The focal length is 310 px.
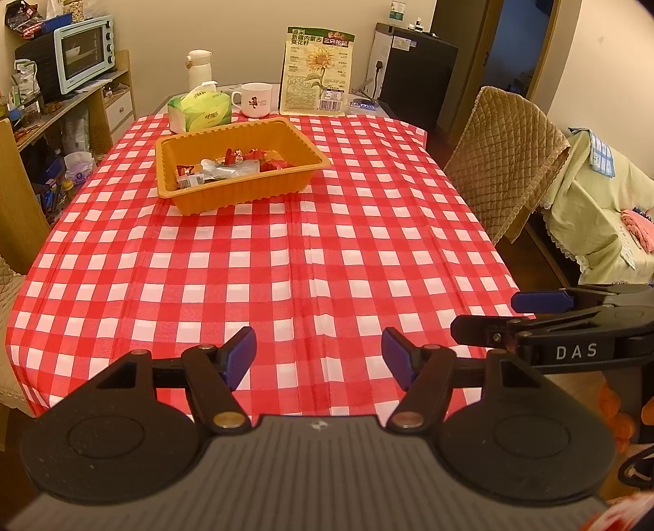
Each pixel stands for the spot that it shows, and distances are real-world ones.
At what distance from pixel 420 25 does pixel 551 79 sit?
3.977 feet

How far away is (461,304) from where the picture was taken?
39.3cm

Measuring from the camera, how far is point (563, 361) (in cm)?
9.4

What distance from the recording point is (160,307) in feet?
1.10

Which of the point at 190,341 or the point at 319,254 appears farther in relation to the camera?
the point at 319,254

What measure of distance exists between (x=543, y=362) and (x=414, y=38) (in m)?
1.27

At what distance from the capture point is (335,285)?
0.39 m

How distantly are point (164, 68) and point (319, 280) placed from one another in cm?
147.5

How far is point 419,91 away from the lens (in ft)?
3.62

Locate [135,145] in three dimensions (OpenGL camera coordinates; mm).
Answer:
(-442, 274, -605)

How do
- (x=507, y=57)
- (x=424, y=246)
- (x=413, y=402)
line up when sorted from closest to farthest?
(x=413, y=402)
(x=424, y=246)
(x=507, y=57)

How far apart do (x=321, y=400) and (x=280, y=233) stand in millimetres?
251

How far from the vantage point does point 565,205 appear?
4.857ft

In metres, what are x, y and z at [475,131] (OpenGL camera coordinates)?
(0.595, 0.479, -0.971)

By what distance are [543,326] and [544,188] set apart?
0.93m

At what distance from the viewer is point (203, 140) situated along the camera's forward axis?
1.762 feet

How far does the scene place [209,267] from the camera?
387 mm

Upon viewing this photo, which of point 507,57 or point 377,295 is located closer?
point 377,295

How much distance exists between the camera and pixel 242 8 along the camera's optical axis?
1.01 metres

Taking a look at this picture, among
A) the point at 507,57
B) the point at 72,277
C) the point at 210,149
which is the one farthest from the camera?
the point at 507,57

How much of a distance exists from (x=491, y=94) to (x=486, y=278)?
849 mm

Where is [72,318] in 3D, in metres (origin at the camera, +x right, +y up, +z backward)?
(-0.321, -0.078, -0.296)

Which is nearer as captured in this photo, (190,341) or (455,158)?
(190,341)
